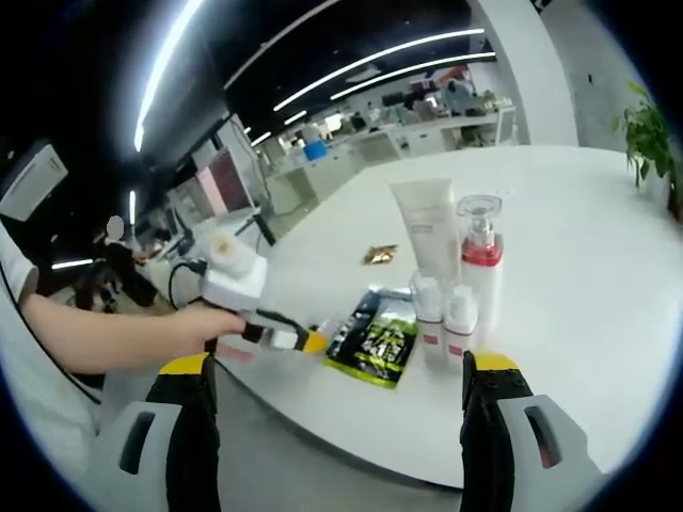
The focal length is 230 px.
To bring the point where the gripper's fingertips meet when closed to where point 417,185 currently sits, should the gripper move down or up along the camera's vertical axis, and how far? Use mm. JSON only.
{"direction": "up", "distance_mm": 117}

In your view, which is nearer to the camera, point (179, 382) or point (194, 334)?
point (179, 382)

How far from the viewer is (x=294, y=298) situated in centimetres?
44.9

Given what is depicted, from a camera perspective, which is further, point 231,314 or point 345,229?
point 345,229

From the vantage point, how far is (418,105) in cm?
328.7

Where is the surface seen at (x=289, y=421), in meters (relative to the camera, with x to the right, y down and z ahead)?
(-0.063, 0.216, 0.228)

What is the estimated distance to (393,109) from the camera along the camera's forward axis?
3563 millimetres

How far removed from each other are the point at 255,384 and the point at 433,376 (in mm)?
259

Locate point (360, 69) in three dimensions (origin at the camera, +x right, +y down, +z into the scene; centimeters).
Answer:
(40.8, -353.0, 319.7)

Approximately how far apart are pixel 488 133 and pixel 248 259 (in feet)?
11.54

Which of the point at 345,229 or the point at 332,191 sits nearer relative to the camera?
the point at 345,229

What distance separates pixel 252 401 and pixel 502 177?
2.700ft

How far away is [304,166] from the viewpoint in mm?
2906

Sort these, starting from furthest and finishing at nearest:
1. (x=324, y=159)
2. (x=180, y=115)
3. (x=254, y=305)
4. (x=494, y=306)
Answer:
(x=324, y=159), (x=180, y=115), (x=254, y=305), (x=494, y=306)

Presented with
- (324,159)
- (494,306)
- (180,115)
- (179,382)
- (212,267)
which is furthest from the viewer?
(324,159)

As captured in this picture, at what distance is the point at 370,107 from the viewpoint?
3693mm

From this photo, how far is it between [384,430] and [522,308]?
0.742ft

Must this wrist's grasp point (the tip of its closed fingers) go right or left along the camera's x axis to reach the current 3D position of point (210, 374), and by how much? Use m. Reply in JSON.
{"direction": "left", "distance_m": 0.072}

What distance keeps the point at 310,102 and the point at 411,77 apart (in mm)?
2089

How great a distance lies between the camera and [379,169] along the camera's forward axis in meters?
1.10

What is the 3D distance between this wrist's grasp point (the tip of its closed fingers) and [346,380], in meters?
0.16

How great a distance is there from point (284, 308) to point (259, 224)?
1.800ft

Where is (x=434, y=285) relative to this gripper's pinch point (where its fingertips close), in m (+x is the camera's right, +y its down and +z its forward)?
(0.067, -0.031, 0.043)

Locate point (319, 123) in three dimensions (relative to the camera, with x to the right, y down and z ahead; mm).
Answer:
(-392, -2716, 4057)

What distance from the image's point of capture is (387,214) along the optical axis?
604 mm

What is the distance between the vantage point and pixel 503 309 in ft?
0.76

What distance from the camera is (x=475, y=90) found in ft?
8.39
